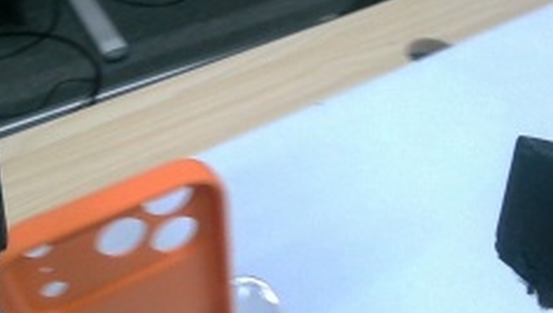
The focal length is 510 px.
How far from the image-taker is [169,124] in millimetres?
395

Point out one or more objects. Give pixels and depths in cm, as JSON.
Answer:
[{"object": "matt orange phone case", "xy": [120, 295], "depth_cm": 17.9}]

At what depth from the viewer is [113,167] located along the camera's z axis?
36.4 cm

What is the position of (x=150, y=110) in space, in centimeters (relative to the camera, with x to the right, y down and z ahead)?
(-10.3, -3.7, 40.1)

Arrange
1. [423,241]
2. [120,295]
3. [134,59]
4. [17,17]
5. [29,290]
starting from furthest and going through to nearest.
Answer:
[134,59], [17,17], [423,241], [120,295], [29,290]

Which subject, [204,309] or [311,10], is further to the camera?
[311,10]

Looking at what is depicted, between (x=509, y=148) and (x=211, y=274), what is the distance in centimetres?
27.8

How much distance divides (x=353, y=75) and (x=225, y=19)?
1190 millimetres

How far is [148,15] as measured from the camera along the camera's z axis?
1.536m

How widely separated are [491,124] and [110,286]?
0.324m

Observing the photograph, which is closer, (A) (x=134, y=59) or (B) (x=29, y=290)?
(B) (x=29, y=290)

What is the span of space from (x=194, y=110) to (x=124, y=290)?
9.57 inches

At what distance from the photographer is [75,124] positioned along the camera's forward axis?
382 mm

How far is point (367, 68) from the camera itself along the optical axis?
1.520 ft

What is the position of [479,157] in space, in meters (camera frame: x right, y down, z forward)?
(0.141, 0.000, 0.383)

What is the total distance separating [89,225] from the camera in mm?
140

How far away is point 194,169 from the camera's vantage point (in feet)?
0.510

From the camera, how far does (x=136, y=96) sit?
40.9 centimetres
